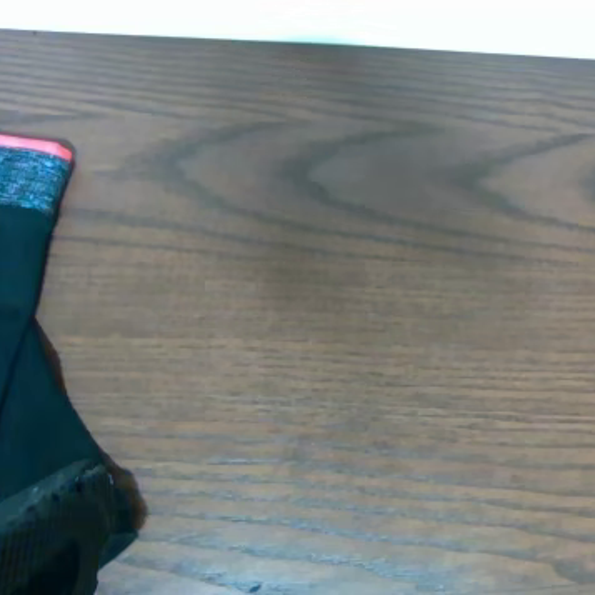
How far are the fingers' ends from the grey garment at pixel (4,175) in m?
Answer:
about 0.329 m
